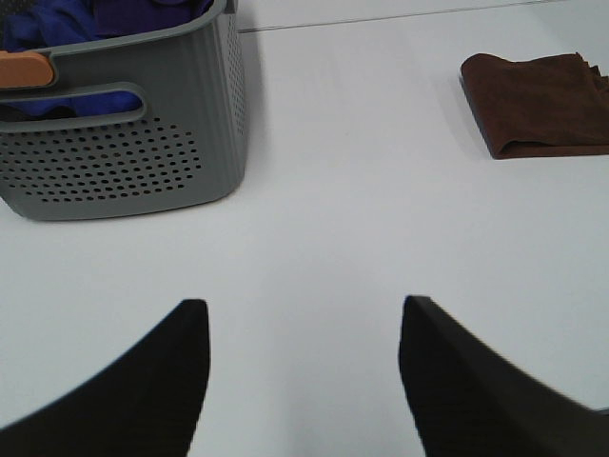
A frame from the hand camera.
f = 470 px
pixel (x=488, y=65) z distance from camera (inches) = 22.0
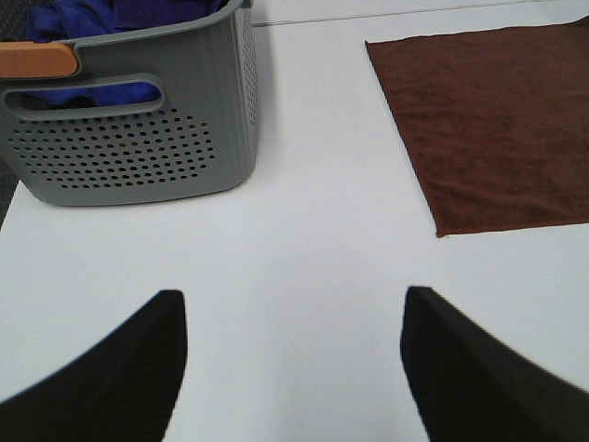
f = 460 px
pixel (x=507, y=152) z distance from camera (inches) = 19.5
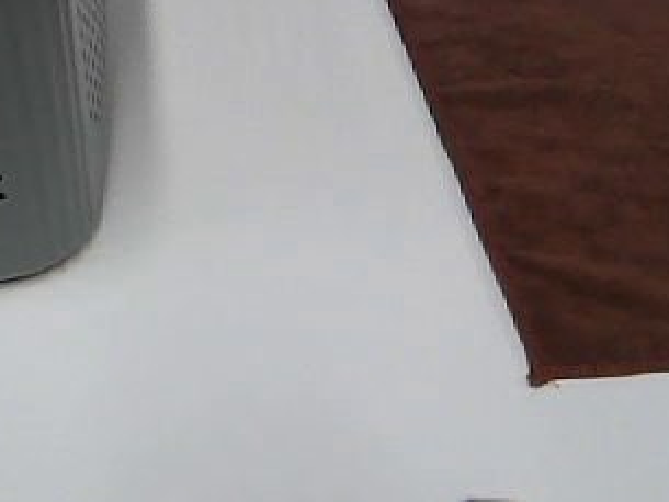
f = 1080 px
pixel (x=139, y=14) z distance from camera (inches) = 23.5
